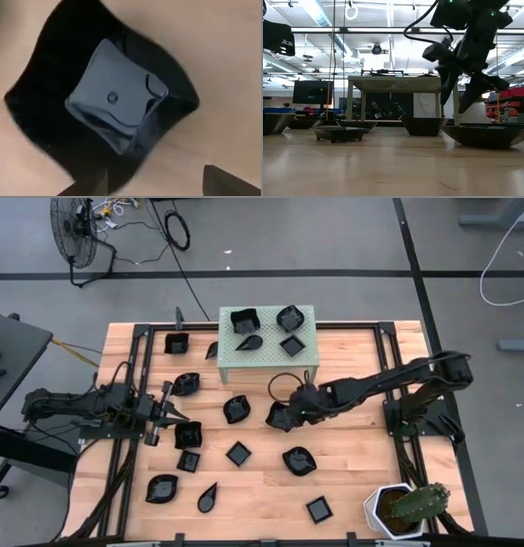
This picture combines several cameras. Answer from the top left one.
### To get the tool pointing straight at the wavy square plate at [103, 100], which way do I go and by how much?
That's 0.029 m to the left and 0.018 m up.

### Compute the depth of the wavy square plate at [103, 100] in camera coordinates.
It's 0.163 m away.

